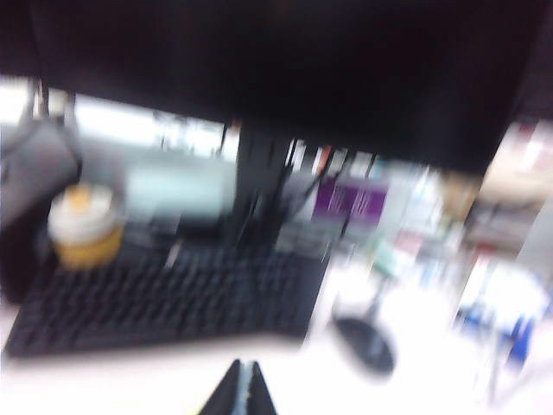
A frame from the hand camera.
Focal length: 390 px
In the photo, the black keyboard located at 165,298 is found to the left of the gripper.
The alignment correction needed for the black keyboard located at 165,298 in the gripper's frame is 148 millimetres left and 271 millimetres down.
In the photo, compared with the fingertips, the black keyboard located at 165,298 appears higher.
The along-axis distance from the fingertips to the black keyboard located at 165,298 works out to 324 millimetres.
